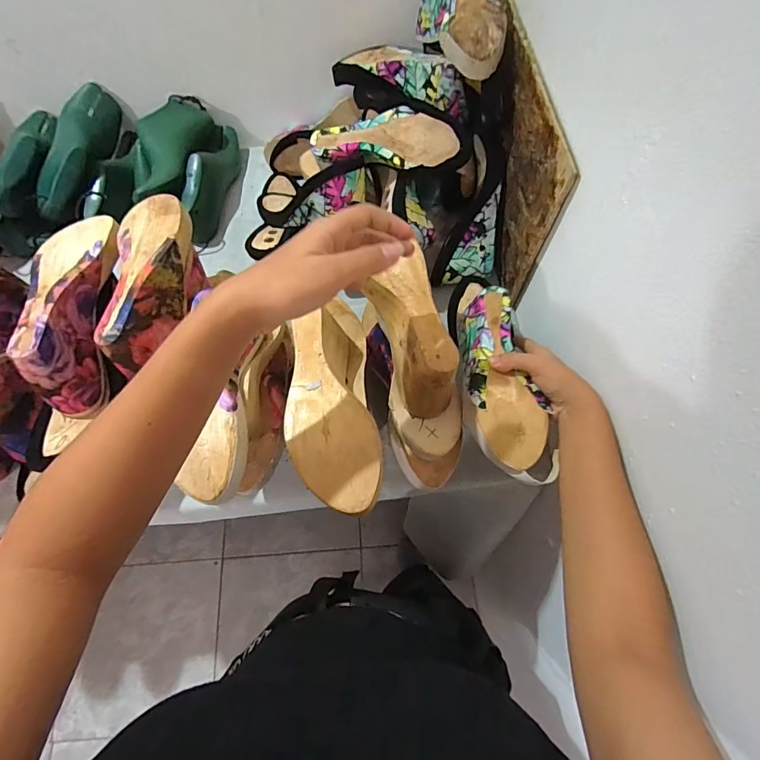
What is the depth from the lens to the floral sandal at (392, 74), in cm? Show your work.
Edge pixels: (332, 67), (469, 110)
True size across the line of sight ≈ 21.9 cm
Size in the image = √((469 − 332)² + (110 − 67)²) = 144 px
Focal length ≈ 420 px
Distance = focal length × true size / size in the image = 420 × 21.9 / 144 = 63.9 cm
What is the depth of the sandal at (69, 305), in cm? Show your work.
Edge pixels: (82, 219), (69, 416)
True size across the line of sight ≈ 21.8 cm
Size in the image = √((82 − 69)² + (416 − 219)²) = 197 px
Distance = focal length × true size / size in the image = 420 × 21.8 / 197 = 46.5 cm
